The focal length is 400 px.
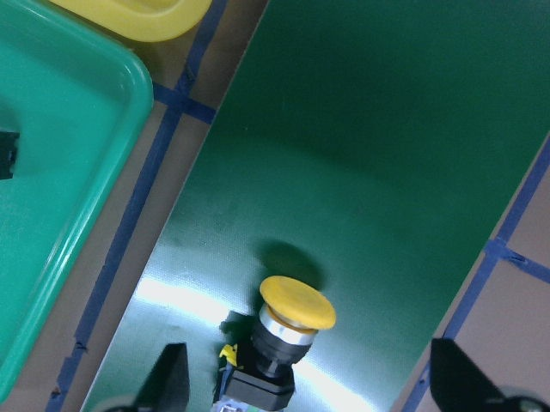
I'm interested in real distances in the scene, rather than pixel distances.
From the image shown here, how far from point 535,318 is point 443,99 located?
0.660 ft

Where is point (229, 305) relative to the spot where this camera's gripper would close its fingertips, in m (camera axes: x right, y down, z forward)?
(-0.035, -0.007, 0.042)

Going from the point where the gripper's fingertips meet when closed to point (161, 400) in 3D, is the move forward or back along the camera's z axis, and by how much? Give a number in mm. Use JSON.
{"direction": "back", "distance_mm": 47}

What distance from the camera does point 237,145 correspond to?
18.9 cm

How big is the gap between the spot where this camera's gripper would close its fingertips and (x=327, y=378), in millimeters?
63

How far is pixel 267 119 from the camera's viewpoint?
0.617 ft

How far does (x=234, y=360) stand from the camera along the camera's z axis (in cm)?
18.9

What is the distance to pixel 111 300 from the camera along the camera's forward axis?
269mm

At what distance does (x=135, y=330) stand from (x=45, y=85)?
0.520 feet

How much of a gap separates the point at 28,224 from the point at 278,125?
0.18 m

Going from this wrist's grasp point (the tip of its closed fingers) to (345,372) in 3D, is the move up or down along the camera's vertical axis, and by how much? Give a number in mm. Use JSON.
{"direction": "down", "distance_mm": 30}

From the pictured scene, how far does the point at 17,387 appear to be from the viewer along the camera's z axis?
0.902 ft

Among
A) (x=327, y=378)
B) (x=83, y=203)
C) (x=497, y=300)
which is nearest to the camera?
(x=327, y=378)

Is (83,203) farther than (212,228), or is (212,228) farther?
(83,203)

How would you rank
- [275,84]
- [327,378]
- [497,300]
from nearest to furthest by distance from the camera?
[275,84]
[327,378]
[497,300]

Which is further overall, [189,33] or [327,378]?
[189,33]

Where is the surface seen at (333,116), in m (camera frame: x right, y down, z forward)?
(0.027, -0.043, 0.190)

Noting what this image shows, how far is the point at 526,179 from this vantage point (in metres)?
0.28

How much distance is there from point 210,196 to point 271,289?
53 millimetres

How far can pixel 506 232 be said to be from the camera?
280 mm

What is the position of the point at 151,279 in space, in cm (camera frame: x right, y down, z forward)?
(-6.2, 3.6, 19.7)

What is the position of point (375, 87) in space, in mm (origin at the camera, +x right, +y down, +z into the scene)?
(46, -56, 188)

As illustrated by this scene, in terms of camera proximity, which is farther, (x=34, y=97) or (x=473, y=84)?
(x=34, y=97)

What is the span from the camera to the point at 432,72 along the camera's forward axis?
189 mm

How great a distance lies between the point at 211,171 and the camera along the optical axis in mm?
190

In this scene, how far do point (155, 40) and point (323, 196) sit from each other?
124mm

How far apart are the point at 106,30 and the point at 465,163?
20.8cm
